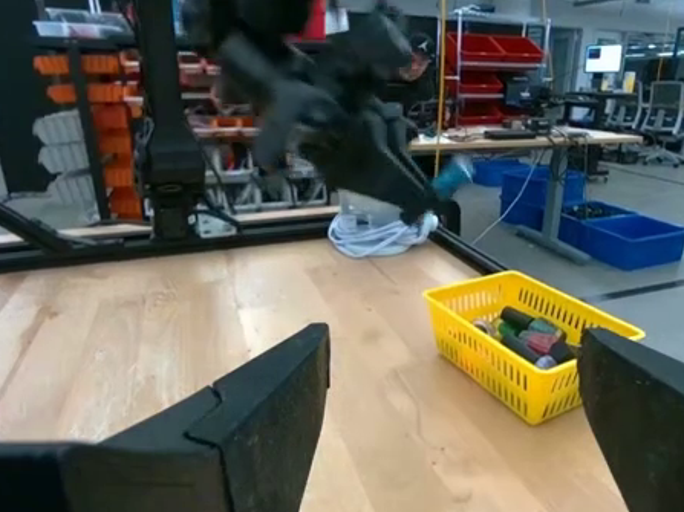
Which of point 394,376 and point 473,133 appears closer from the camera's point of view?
point 394,376

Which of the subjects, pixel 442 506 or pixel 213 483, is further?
pixel 442 506

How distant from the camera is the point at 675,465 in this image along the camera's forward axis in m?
0.067

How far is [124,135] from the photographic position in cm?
240.0

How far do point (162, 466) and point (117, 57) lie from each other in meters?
2.555

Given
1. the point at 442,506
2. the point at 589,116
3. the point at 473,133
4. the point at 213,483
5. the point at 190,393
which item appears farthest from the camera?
the point at 589,116

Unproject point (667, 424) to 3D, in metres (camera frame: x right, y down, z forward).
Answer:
(0.049, 0.025, 0.069)

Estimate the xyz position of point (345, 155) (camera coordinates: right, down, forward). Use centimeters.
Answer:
(0.3, -6.9, 33.9)

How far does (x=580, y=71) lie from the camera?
4.691m

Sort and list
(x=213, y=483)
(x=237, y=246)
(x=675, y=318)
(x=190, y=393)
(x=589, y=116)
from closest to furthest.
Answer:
1. (x=213, y=483)
2. (x=190, y=393)
3. (x=237, y=246)
4. (x=675, y=318)
5. (x=589, y=116)

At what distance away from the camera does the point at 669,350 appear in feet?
6.049

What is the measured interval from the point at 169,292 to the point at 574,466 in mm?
461

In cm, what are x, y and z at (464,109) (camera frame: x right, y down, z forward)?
(105.8, -126.5, 417.6)

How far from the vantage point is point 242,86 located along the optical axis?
1.253 ft

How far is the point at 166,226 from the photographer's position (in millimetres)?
715

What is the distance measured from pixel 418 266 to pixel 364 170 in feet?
1.051

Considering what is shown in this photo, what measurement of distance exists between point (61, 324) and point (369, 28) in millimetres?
417

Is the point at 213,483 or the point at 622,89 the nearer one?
the point at 213,483

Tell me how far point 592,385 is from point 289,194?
2.283 meters

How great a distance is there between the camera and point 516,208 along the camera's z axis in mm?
3295

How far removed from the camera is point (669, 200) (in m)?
3.944

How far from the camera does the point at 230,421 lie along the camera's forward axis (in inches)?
2.59

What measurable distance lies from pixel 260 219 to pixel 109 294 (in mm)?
266
